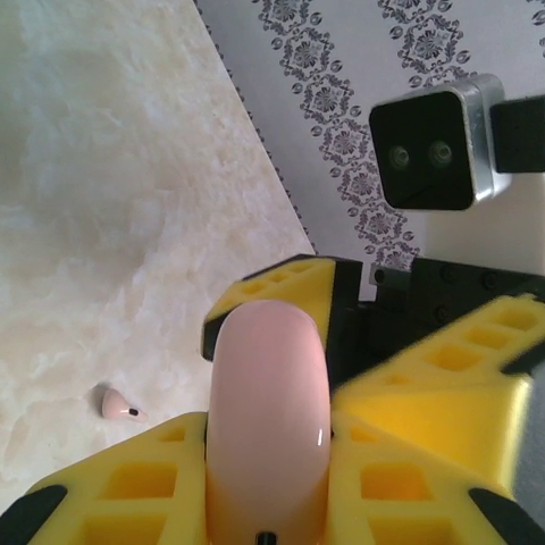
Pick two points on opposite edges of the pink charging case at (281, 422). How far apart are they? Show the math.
Actual size: about 1.9 cm
Edges: (208, 422), (329, 422)
Size in pixels = 329 - 208 = 121 px
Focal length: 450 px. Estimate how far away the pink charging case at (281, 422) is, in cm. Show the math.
Depth = focal length * actual size / size in pixels = 450 * 1.9 / 121 = 7.1 cm
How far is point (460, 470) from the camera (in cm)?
7.1
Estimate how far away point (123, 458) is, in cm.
7.3
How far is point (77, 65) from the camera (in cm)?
30.3
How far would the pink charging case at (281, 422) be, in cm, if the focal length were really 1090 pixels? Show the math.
Depth = focal length * actual size / size in pixels = 1090 * 1.9 / 121 = 17.1 cm
